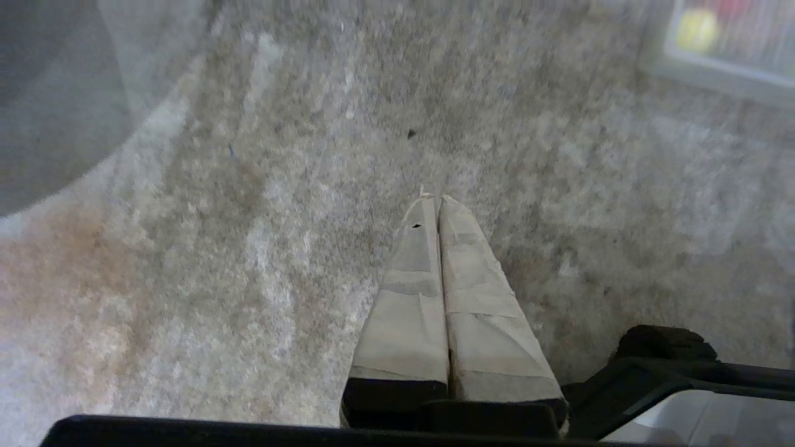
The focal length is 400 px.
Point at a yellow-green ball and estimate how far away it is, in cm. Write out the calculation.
Position in the image: (699, 28)
Opposite edges: (678, 25), (719, 35)
Size in the image = √((719 - 678)² + (35 - 25)²) = 42 px
Physical size ≈ 4.9 cm
Depth = focal length · physical size / size in the image = 400 · 4.9 / 42 = 46.7 cm
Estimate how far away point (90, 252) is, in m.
0.57
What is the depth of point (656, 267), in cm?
56.2
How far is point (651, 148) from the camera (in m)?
0.56
